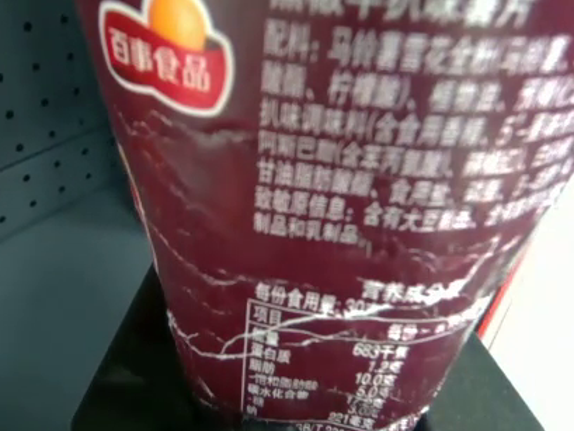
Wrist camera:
In terms of depth, which comes first from the camera: the spot at pixel [21, 340] or the spot at pixel [121, 288]?
The spot at pixel [21, 340] is closest.

Tell me the distance between the camera and the spot at pixel [68, 51]. Roughly is fine.
29cm.

Would you say the spot at pixel [82, 319] or the spot at pixel [28, 409] is farther from the camera?
I'd go with the spot at pixel [82, 319].

What's the range from the camera to the spot at pixel [62, 232]? Roughly is fine.
33cm, roughly.

